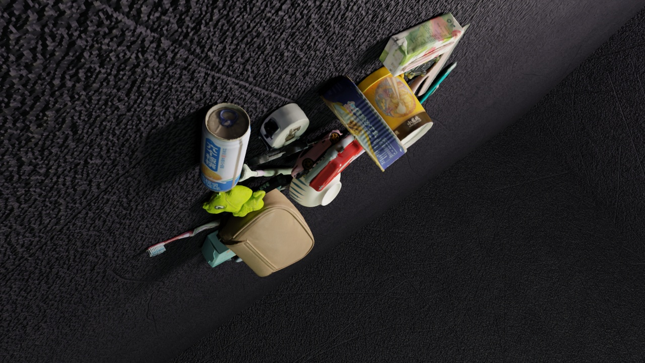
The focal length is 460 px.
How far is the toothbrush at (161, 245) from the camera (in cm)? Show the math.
Edge pixels: (147, 253), (219, 224)
Actual size parallel to the image plane ~ 14.0 cm
Size in the image = sqrt((219 - 147)**2 + (253 - 224)**2) = 78 px
Depth = focal length * actual size / size in the image = 460 * 14.0 / 78 = 82.6 cm
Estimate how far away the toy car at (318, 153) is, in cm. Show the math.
Edge pixels: (338, 129), (292, 177)
Actual size parallel to the image plane ~ 12.1 cm
Size in the image = sqrt((338 - 292)**2 + (177 - 129)**2) = 66 px
Depth = focal length * actual size / size in the image = 460 * 12.1 / 66 = 84.3 cm
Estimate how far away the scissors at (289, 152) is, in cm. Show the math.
Edge pixels: (247, 165), (322, 137)
Actual size parallel to the image plane ~ 12.7 cm
Size in the image = sqrt((322 - 247)**2 + (165 - 137)**2) = 80 px
Depth = focal length * actual size / size in the image = 460 * 12.7 / 80 = 73.0 cm
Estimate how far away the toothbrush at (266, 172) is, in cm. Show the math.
Edge pixels: (240, 176), (292, 168)
Actual size parallel to the image plane ~ 9.1 cm
Size in the image = sqrt((292 - 240)**2 + (176 - 168)**2) = 53 px
Depth = focal length * actual size / size in the image = 460 * 9.1 / 53 = 79.0 cm
